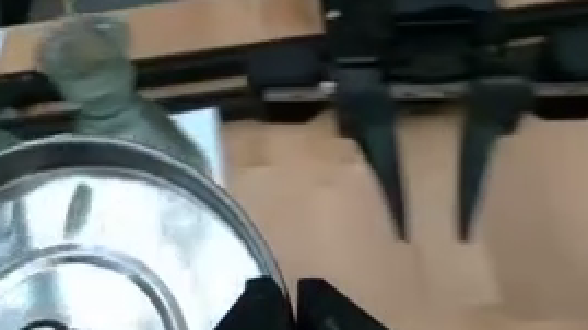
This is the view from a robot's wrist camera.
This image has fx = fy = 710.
Operator: The spot at pixel 368,267 vs the spot at pixel 114,199, which is nearer the lens?
Robot: spot at pixel 114,199
Operator: The spot at pixel 309,202 vs the spot at pixel 99,123, which is nearer the lens?
Robot: spot at pixel 99,123
Operator: The spot at pixel 254,300 vs the spot at pixel 97,130, which is nearer the lens?
Robot: spot at pixel 254,300
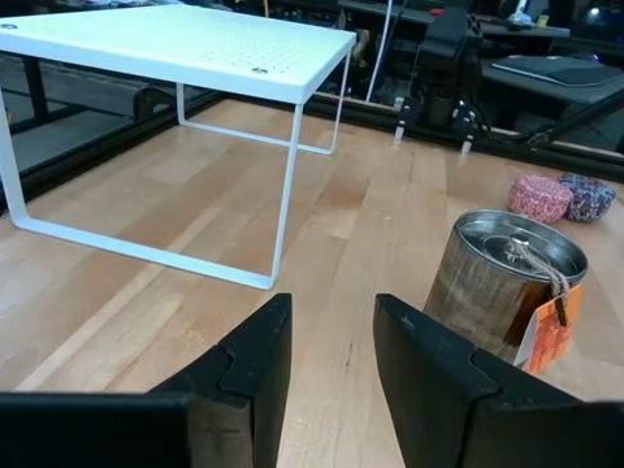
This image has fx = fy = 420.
Operator: The spot at pixel 460,200 vs the spot at pixel 31,105, which is nearer the lens?
Robot: spot at pixel 460,200
Operator: The spot at pixel 594,229 vs the spot at pixel 557,55, which is nearer the lens?
Robot: spot at pixel 594,229
Operator: The spot at pixel 397,27 vs the spot at pixel 588,155, which is nearer the lens?
Robot: spot at pixel 588,155
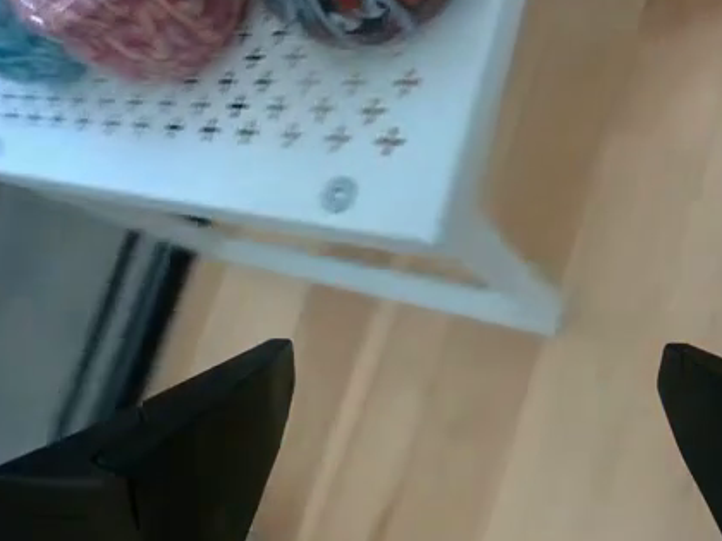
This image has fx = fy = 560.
Operator: The spot at pixel 482,505 vs the spot at pixel 325,404, which is nearer the lens?
Robot: spot at pixel 482,505
Operator: The spot at pixel 305,540 vs the spot at pixel 707,275, which is nearer the lens?
Robot: spot at pixel 707,275
Operator: The spot at pixel 693,449 vs the spot at pixel 623,504, which is nearer the lens?
Robot: spot at pixel 693,449
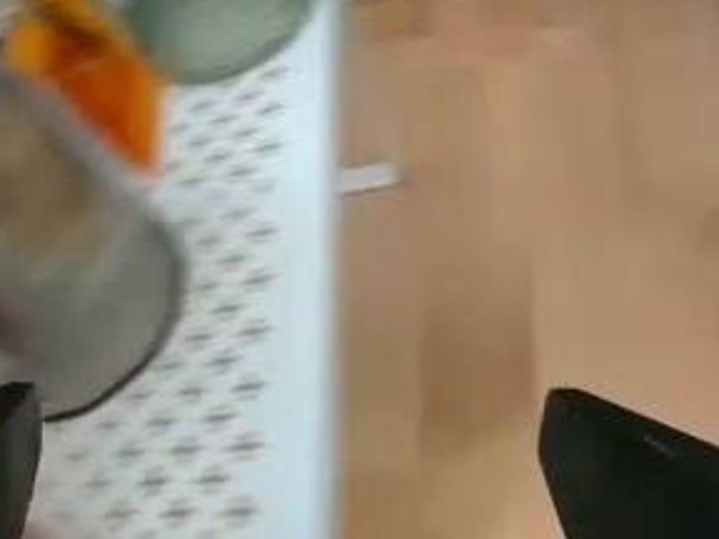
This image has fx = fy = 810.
Operator: The spot at pixel 605,218 vs the spot at pixel 298,303, which is nearer the lens?
Robot: spot at pixel 298,303
Operator: The spot at pixel 323,465 vs the spot at pixel 565,230, which is nearer the lens?
Robot: spot at pixel 323,465
Operator: The spot at pixel 73,293 vs the spot at pixel 600,93, which is nearer the lens?
Robot: spot at pixel 73,293
